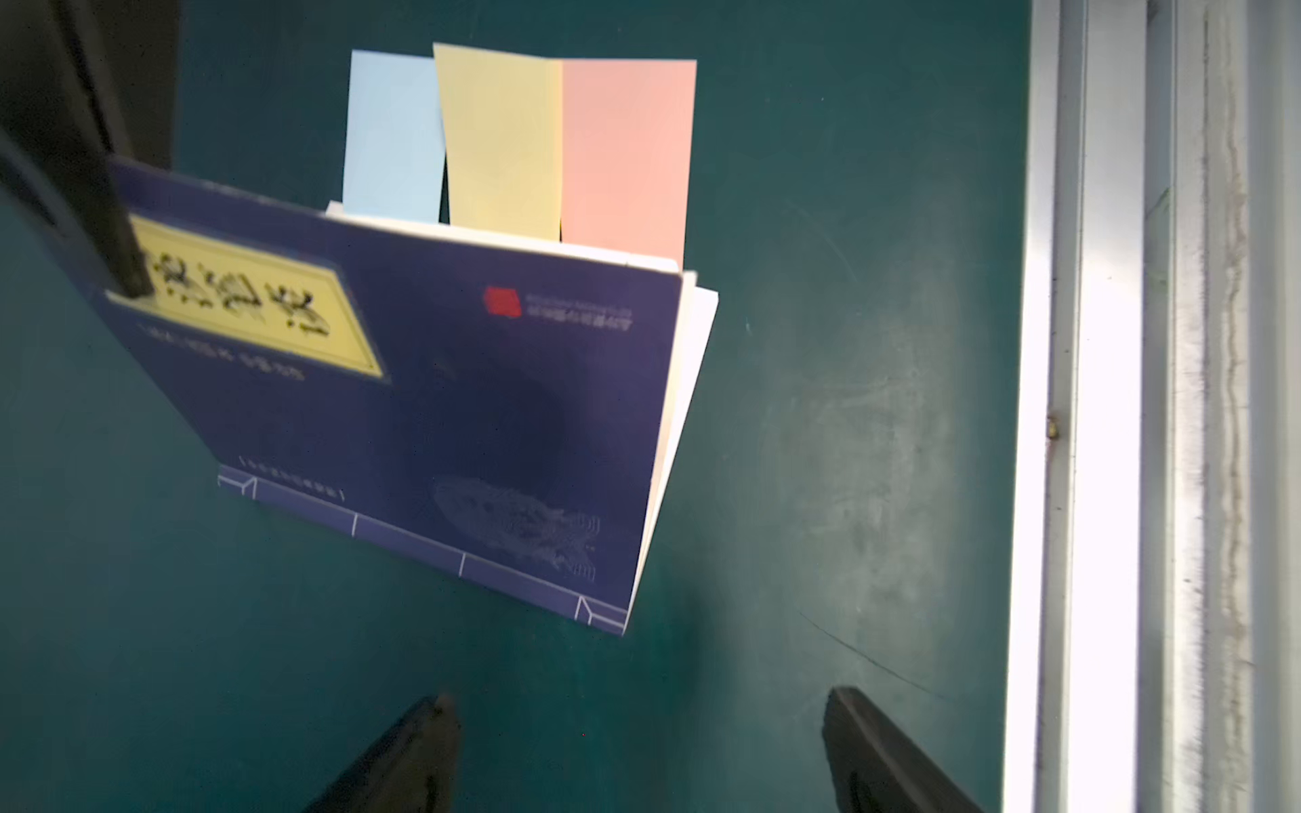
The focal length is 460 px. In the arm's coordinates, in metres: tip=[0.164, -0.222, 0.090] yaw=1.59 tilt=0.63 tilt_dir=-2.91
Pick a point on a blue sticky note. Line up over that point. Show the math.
Blue sticky note: at (395, 154)
Where the gripper would land: (677, 590)
Offset right in the picture ≈ -0.127 m
Offset up in the picture ≈ 0.179 m
Picture right, in the arm's axes = (cos(yaw), sin(yaw)) = (cos(1.59), sin(1.59)) = (-0.019, 1.000)
Picture up, in the arm's axes = (-sin(yaw), cos(yaw)) = (-1.000, -0.019)
Move = offset right × picture right + offset up × picture up = -0.127 × (-0.019, 1.000) + 0.179 × (-1.000, -0.019) = (-0.177, -0.130) m
Target = tip + move = (0.164, -0.222) + (-0.177, -0.130) = (-0.013, -0.352) m
Distance to move = √((-0.177)² + (-0.130)²) = 0.220 m
Lined up to begin with (within 0.02 m)? 0.220 ≥ 0.02, so no
